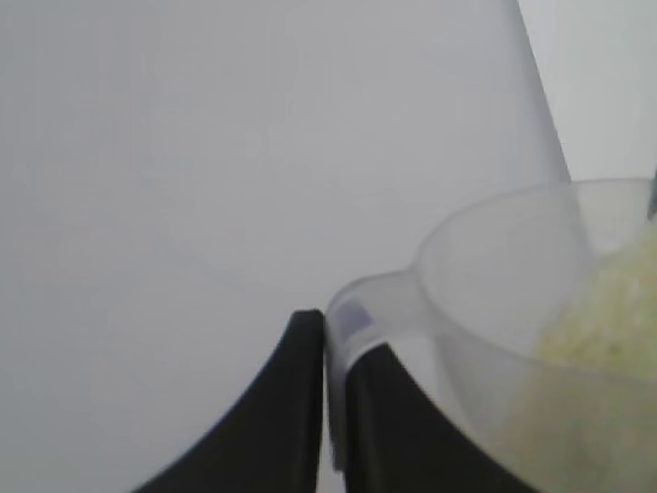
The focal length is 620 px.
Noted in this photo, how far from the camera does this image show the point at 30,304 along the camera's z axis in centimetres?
39.4

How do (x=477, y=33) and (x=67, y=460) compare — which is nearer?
(x=67, y=460)

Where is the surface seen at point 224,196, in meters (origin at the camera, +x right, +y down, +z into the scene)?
(-0.071, -0.034, 0.423)

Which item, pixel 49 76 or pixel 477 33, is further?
pixel 477 33

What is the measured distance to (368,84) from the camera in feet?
1.569

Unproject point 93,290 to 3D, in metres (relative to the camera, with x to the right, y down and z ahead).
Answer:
(-0.148, 0.027, 0.399)

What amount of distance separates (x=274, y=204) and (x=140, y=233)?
89 millimetres

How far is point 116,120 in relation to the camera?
0.422m

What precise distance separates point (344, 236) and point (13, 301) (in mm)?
213

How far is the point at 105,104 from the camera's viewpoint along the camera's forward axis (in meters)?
0.423

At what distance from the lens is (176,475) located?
70mm

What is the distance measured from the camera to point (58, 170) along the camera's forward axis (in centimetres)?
40.6

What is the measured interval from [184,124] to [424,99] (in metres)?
0.185

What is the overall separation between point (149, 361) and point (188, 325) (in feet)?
0.105

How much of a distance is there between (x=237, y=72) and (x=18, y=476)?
30.0 centimetres

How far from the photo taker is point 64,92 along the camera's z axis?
0.418 meters

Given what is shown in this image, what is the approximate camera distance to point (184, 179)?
0.421 m

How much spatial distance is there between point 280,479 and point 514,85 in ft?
1.609

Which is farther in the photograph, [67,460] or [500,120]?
[500,120]

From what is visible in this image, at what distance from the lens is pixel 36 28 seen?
42.3 cm

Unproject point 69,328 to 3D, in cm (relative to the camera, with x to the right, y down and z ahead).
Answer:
(-16.2, 5.1, 39.6)
